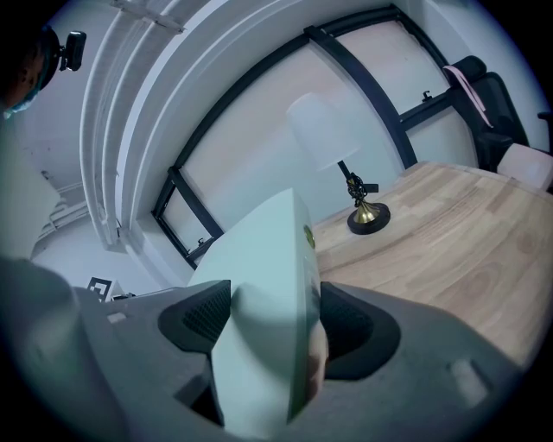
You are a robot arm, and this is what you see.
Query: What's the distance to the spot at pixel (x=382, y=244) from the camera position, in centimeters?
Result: It's about 24.0 cm away.
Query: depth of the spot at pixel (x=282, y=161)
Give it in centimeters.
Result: It's about 82.3 cm away.
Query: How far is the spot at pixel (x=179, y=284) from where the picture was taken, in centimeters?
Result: Its depth is about 151.9 cm.
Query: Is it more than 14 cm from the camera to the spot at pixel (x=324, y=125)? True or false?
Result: True
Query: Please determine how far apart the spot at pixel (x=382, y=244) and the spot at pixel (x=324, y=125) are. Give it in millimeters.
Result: ~281 mm
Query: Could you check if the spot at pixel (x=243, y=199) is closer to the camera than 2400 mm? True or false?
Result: True
